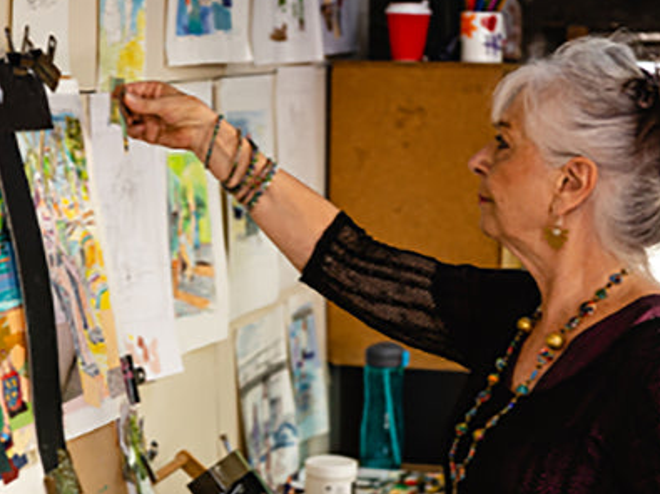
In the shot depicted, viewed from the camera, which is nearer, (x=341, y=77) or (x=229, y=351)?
(x=229, y=351)

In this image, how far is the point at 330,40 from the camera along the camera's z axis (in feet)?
9.98

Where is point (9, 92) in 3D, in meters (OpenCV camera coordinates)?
(-0.35, -0.17, 1.37)

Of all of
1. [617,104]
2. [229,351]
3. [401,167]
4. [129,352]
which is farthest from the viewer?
[401,167]

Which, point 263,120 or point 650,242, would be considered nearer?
point 650,242

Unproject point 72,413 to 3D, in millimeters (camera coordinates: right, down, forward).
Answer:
(-308, 199, 1502)

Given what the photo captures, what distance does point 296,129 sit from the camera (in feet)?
9.22

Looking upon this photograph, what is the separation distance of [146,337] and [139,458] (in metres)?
0.36

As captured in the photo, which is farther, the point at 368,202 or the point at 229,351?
the point at 368,202

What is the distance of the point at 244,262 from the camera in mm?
2489

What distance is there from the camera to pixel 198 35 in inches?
85.3

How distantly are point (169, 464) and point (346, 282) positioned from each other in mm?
426

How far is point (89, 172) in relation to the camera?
154 centimetres

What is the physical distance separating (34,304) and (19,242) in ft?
0.23

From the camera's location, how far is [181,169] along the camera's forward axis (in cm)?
213

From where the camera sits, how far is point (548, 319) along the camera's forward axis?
1680 millimetres

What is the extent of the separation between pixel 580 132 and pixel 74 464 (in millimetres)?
745

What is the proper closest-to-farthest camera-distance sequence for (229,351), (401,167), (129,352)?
(129,352), (229,351), (401,167)

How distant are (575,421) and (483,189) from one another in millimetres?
342

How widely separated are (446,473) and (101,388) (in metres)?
0.48

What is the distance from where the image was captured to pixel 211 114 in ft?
5.54

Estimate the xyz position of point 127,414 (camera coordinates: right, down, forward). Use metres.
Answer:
(-0.26, 0.22, 1.61)

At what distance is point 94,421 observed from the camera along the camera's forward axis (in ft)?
5.06
